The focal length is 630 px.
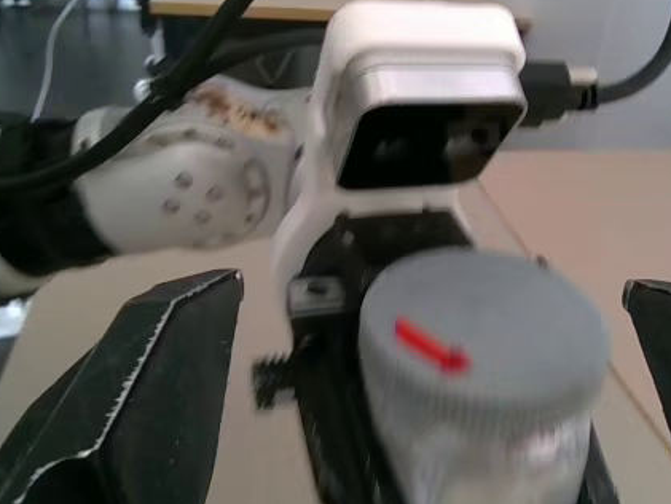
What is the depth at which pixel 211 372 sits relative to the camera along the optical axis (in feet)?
0.294

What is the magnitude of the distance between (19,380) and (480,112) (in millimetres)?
350

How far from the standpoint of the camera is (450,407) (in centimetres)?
9.9

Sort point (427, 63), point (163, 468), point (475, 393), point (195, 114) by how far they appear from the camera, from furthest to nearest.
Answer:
point (195, 114)
point (427, 63)
point (475, 393)
point (163, 468)

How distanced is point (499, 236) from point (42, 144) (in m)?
0.413

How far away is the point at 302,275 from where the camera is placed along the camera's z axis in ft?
0.562

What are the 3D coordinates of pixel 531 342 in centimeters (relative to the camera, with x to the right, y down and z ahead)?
(3.3, 1.5, 10.5)

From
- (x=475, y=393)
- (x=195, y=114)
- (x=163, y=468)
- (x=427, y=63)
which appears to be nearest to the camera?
(x=163, y=468)

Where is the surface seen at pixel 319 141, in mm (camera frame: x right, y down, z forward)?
(-3, -26, 150)

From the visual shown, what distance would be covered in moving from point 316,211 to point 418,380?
7.4 cm

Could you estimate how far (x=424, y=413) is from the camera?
0.102 m

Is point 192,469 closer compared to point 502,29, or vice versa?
point 192,469

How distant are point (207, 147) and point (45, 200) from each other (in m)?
0.066

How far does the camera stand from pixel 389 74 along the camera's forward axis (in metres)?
0.126

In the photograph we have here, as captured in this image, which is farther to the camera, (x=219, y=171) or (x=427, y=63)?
(x=219, y=171)

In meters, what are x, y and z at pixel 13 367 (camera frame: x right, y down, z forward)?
(-0.191, 0.069, 0.395)

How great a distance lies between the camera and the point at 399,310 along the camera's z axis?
0.379ft

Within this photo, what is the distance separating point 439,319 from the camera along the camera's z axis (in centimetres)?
11.2

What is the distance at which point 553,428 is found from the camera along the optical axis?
0.100m

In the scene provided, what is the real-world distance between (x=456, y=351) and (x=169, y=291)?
0.047 metres

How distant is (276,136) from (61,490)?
0.177 meters

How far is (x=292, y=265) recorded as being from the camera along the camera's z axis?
0.574 feet
